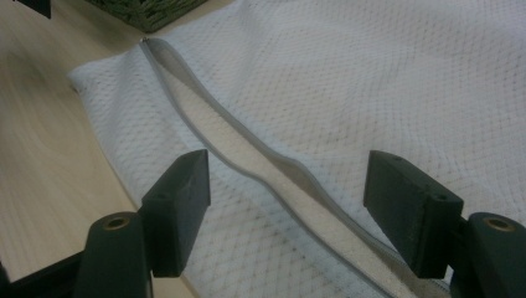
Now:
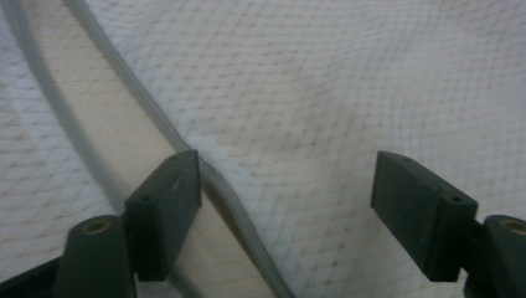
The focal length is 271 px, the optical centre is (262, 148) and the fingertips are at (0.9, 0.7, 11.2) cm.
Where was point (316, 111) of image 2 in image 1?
[344, 118]
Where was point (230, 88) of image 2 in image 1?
[290, 115]
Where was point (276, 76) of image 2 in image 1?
[316, 104]
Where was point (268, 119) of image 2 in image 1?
[316, 127]
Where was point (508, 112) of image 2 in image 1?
[477, 100]
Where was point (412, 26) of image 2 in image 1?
[397, 61]
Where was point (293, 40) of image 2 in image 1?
[322, 83]
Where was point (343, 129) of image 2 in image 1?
[363, 125]
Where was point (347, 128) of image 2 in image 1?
[366, 124]
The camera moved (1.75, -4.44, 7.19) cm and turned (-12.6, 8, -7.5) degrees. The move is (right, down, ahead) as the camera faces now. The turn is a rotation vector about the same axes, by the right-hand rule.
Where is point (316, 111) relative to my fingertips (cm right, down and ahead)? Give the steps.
Same point in image 1: (344, 118)
Lens distortion: small
Corrected for the turn = (344, 118) rotated by (12.6, -8, 7.5) degrees = (314, 66)
Disparity in y = 66 - 111 = -45 px
Pixels from centre = 66 - 148 = -82 px
Depth = (focal length * move down - pixels from centre * move ahead) / disparity = (271 * (-4.44) - (-82) * 7.19) / (-45) = (-1203.24 - (-589.58)) / (-45) = -613.66 / (-45) = 13.6 cm
Right of the camera = (x - centre x) * depth / focal length = (316 - 262) * 13.6 / 271 = 2.7 cm
Down from the camera = (y - centre y) * depth / focal length = (111 - 148) * 13.6 / 271 = -1.9 cm
Offset = (right, down, depth) - fingertips = (2.7, -1.9, 13.6) - (0.9, 0.7, 11.2) = (1.8, -2.6, 2.4) cm
Between the fingers? no
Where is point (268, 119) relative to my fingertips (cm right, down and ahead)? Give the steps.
Same point in image 1: (316, 127)
Lens distortion: small
Corrected for the turn = (316, 127) rotated by (12.6, -8, 7.5) degrees = (285, 71)
Disparity in y = 71 - 119 = -48 px
Pixels from centre = 71 - 148 = -77 px
Depth = (focal length * move down - pixels from centre * move ahead) / disparity = (271 * (-4.44) - (-77) * 7.19) / (-48) = (-1203.24 - (-553.63)) / (-48) = -649.61 / (-48) = 13.5 cm
Right of the camera = (x - centre x) * depth / focal length = (268 - 262) * 13.5 / 271 = 0.3 cm
Down from the camera = (y - centre y) * depth / focal length = (119 - 148) * 13.5 / 271 = -1.4 cm
Offset = (right, down, depth) - fingertips = (0.3, -1.4, 13.5) - (0.9, 0.7, 11.2) = (-0.6, -2.1, 2.3) cm
Between the fingers? no
